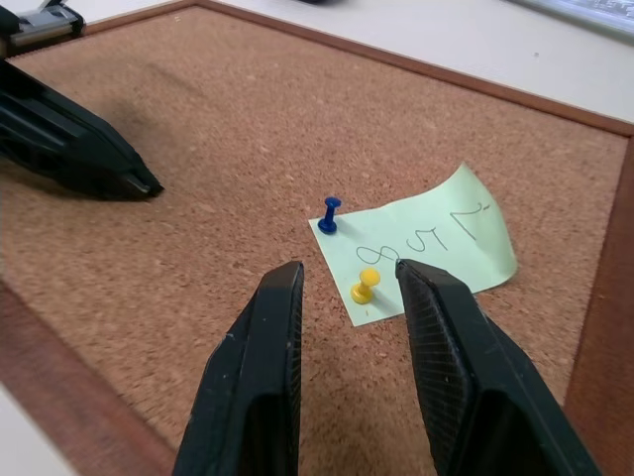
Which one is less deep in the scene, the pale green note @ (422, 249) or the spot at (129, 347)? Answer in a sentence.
The closer one is the spot at (129, 347).
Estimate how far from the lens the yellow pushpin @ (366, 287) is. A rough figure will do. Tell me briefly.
Approximately 13 cm.
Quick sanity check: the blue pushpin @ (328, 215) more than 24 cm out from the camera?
no
